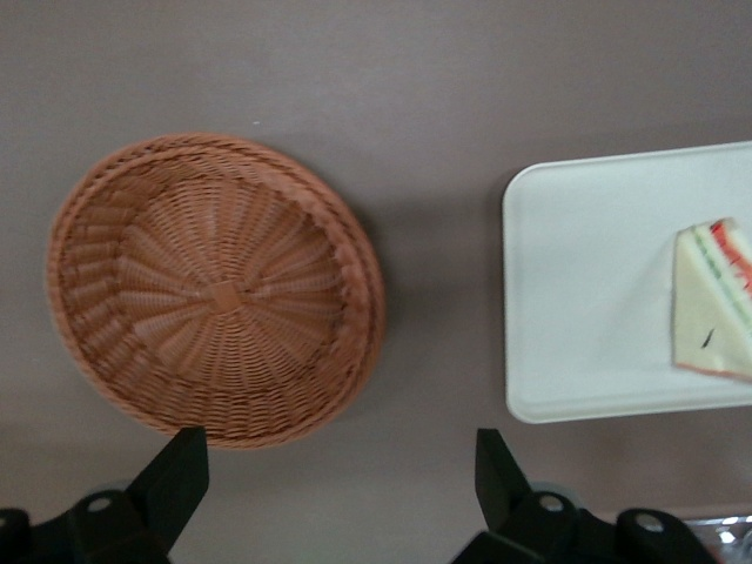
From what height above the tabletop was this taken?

Around 16.6 inches

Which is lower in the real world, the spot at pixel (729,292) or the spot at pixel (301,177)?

The spot at pixel (729,292)

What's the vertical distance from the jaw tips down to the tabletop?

Around 11.1 inches

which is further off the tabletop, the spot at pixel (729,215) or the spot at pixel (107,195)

The spot at pixel (107,195)

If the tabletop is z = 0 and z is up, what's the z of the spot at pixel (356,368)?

Around 2.2 inches

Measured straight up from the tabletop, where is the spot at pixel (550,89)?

Around 0.0 inches

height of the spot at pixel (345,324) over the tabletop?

Around 0.8 inches

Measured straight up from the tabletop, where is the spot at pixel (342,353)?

Around 1.1 inches

